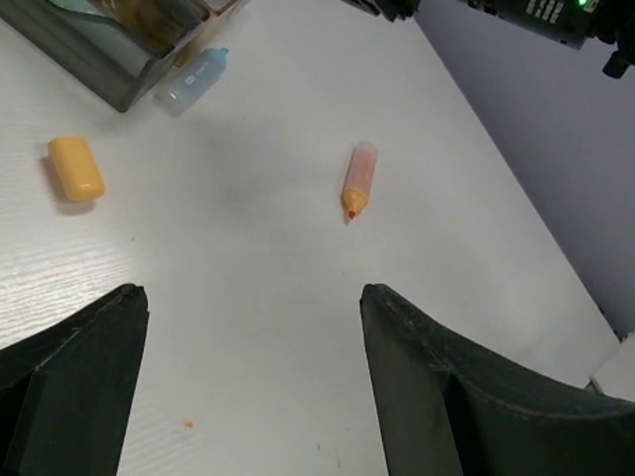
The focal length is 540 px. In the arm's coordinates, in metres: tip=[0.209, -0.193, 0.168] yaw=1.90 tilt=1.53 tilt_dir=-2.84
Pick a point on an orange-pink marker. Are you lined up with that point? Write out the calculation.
Orange-pink marker: at (357, 179)
Spot straight below the gripper: (75, 439)
Gap right in the picture ≈ 0.198 m
Gap up in the picture ≈ 0.254 m
Picture right, in the arm's axes = (cos(yaw), sin(yaw)) = (cos(1.90), sin(1.90)) = (-0.323, 0.946)
Picture up, in the arm's axes = (-sin(yaw), cos(yaw)) = (-0.946, -0.323)
Move = gap right × picture right + gap up × picture up = 0.198 × (-0.323, 0.946) + 0.254 × (-0.946, -0.323) = (-0.304, 0.105) m
Target = tip + move = (0.209, -0.193) + (-0.304, 0.105) = (-0.095, -0.088) m
Length of the move = √((-0.304)² + 0.105²) = 0.322 m
Lined up (within 0.02 m)? 0.322 ≥ 0.02, so no
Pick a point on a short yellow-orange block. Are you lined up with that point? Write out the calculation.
Short yellow-orange block: at (75, 169)
Spot straight below the gripper: (75, 439)
Gap right in the picture ≈ -0.037 m
Gap up in the picture ≈ 0.146 m
Picture right, in the arm's axes = (cos(yaw), sin(yaw)) = (cos(1.90), sin(1.90)) = (-0.323, 0.946)
Picture up, in the arm's axes = (-sin(yaw), cos(yaw)) = (-0.946, -0.323)
Move = gap right × picture right + gap up × picture up = -0.037 × (-0.323, 0.946) + 0.146 × (-0.946, -0.323) = (-0.126, -0.082) m
Target = tip + move = (0.209, -0.193) + (-0.126, -0.082) = (0.083, -0.275) m
Length of the move = √((-0.126)² + (-0.082)²) = 0.150 m
Lined up (within 0.02 m)? 0.150 ≥ 0.02, so no
